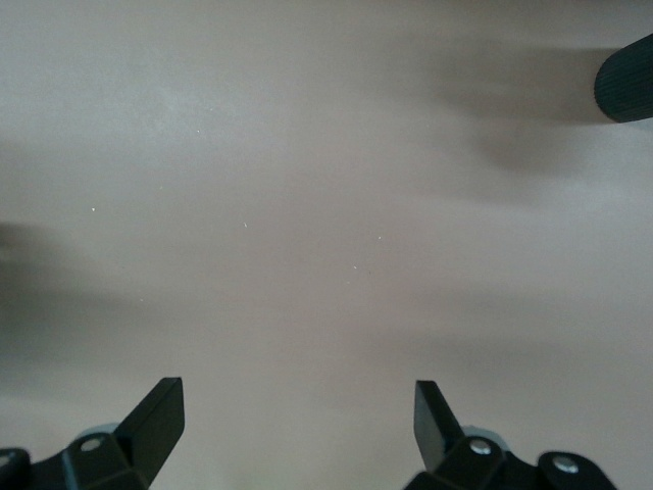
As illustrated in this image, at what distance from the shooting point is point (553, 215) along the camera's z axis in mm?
551

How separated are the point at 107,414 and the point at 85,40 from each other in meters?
0.551

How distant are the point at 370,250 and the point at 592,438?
45.4 cm

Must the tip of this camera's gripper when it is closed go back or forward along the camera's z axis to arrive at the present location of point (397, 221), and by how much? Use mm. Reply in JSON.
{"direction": "forward", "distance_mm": 393}

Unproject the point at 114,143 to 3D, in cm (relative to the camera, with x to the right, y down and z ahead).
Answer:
(-30.0, -14.4, 54.9)

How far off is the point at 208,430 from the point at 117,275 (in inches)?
10.95

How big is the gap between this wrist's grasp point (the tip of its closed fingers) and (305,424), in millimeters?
498

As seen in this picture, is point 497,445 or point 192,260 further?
point 192,260

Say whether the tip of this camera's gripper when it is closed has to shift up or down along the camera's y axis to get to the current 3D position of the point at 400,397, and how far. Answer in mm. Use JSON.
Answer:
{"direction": "down", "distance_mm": 171}

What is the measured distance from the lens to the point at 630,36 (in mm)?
511

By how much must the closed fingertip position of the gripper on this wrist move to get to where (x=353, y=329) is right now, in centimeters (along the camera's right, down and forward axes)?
(4.7, 6.2, 42.1)

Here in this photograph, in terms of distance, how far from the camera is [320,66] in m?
0.526

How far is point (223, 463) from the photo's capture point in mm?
626

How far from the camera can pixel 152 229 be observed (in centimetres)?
56.7

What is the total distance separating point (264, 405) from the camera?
1.994ft

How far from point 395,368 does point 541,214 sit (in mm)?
304

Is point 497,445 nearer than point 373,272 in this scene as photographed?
Yes

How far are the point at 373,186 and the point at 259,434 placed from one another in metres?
0.420

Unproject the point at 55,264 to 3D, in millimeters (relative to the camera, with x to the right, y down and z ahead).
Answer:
(-405, 27, 579)

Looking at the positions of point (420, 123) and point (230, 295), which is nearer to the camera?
point (420, 123)

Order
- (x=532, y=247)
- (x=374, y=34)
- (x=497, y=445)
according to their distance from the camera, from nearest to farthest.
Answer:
(x=497, y=445) < (x=374, y=34) < (x=532, y=247)

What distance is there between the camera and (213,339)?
592 millimetres

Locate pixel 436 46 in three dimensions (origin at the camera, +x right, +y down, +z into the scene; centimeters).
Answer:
(14.1, -26.5, 51.8)

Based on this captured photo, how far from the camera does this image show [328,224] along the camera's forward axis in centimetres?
56.0

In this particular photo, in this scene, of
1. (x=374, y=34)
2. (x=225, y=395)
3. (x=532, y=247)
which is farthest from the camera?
(x=225, y=395)

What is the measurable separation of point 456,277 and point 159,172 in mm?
448

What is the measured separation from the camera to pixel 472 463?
0.098 metres
